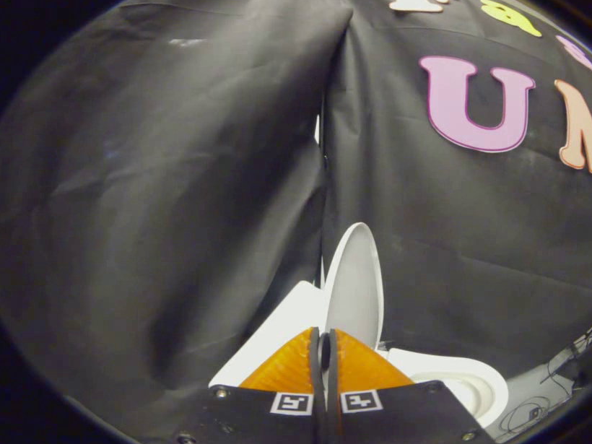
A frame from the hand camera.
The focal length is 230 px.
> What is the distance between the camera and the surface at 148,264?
Maybe 26.8 centimeters.
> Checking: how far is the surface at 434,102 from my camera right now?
It's roughly 45.2 centimeters from the lens.
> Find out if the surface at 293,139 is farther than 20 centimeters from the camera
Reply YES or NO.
YES.
